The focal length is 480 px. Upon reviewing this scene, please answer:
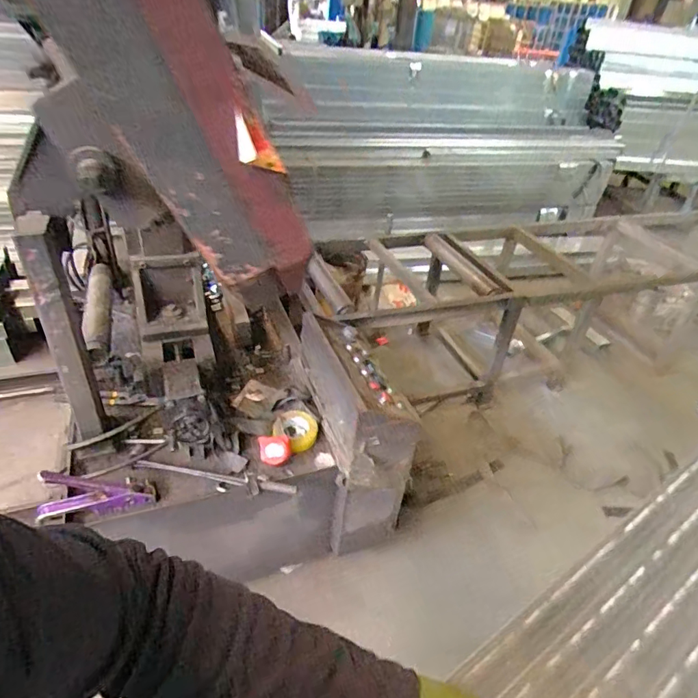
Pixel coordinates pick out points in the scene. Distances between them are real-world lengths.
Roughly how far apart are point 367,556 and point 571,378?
1545mm

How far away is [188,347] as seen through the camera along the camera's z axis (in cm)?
157.5

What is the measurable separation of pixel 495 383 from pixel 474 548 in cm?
80.7

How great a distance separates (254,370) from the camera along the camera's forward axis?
176.9cm

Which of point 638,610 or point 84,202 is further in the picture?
point 84,202

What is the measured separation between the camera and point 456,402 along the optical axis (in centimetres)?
230.9

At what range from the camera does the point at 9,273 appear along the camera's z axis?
224.4 centimetres

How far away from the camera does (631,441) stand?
232.5 cm

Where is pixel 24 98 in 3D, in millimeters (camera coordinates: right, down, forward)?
(-1367, -1053, 2030)

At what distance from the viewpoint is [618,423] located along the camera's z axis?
2.423 meters

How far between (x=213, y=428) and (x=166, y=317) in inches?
15.11

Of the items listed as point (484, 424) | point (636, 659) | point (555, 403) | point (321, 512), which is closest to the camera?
point (636, 659)

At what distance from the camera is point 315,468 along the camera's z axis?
138.2 cm

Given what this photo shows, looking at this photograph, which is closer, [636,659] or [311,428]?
[636,659]

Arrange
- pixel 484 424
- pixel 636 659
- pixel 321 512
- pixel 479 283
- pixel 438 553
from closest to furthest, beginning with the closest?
pixel 636 659 < pixel 321 512 < pixel 438 553 < pixel 479 283 < pixel 484 424

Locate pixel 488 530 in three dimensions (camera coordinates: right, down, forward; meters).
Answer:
(0.520, 0.678, 1.799)

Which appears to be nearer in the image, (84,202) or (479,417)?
(84,202)

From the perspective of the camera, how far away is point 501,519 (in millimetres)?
1821

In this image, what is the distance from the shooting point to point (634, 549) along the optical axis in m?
0.587

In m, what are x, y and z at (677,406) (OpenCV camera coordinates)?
(1.620, 0.282, 2.380)

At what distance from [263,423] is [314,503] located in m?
0.292

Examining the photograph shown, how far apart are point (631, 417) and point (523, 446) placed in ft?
2.518

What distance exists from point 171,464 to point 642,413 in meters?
2.281
